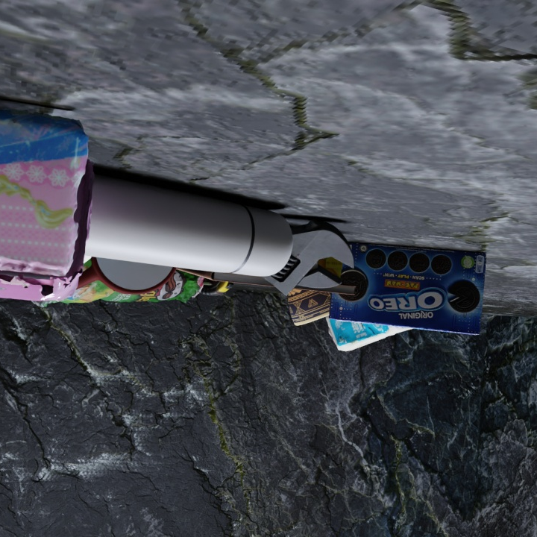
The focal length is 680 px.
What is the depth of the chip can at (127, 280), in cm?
82.8
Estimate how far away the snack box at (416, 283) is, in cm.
69.5
